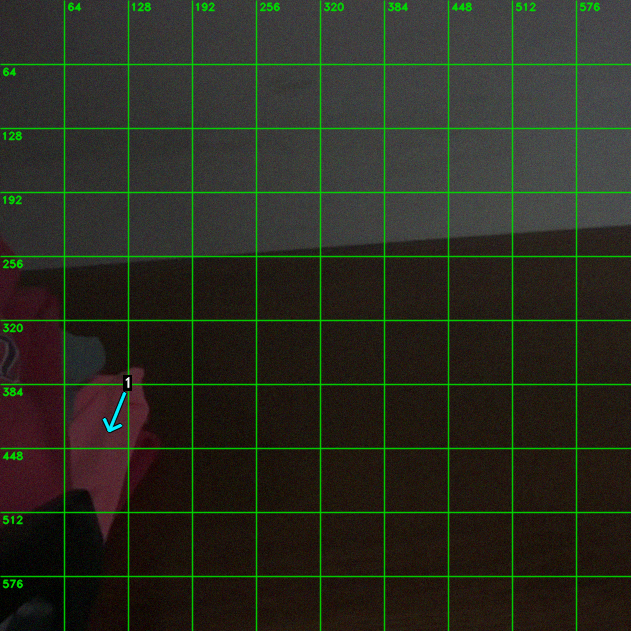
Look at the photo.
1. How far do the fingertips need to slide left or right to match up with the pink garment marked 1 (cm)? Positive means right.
-15.5
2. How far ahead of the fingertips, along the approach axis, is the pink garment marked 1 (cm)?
19.2
